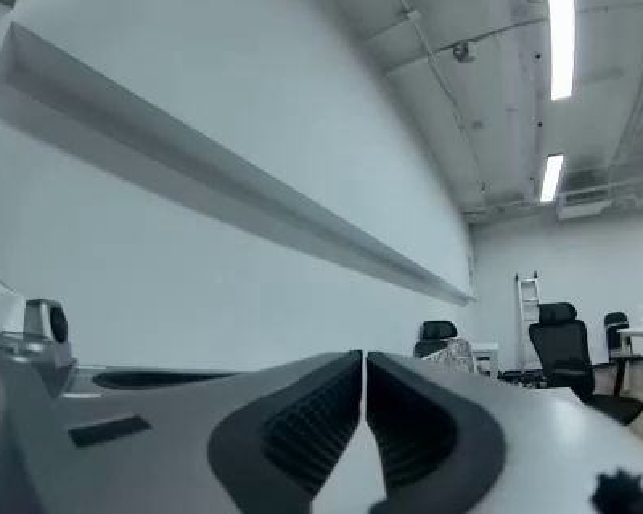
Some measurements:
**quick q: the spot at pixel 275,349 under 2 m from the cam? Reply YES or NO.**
YES

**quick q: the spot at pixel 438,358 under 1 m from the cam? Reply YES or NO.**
NO

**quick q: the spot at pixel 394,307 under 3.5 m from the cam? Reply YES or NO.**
YES

